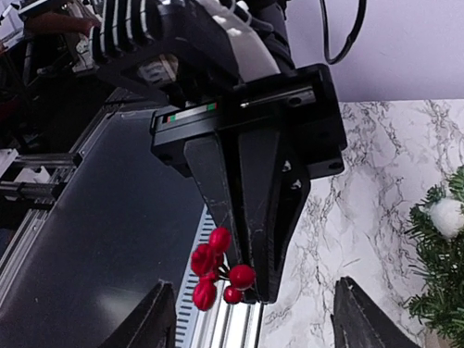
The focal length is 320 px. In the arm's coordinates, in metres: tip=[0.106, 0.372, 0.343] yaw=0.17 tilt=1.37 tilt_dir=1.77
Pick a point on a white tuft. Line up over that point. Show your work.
White tuft: pixel (445, 213)
Going straight down, the gripper lands at: (255, 297)
Gap right in the image ≈ 0.146 m
Gap up in the image ≈ 0.097 m
Image right, in the arm's axes = (cos(yaw), sin(yaw)) = (cos(0.17), sin(0.17)) = (0.986, 0.169)
Image up, in the arm's axes = (-sin(yaw), cos(yaw)) = (-0.169, 0.986)
Move = gap right × image right + gap up × image up = 0.146 × (0.986, 0.169) + 0.097 × (-0.169, 0.986) = (0.128, 0.120) m
Target = tip + move = (0.106, 0.372) + (0.128, 0.120) = (0.234, 0.492) m
Distance to move = √(0.128² + 0.120²) = 0.175 m
Already lined up (within 0.02 m)? 0.175 ≥ 0.02, so no
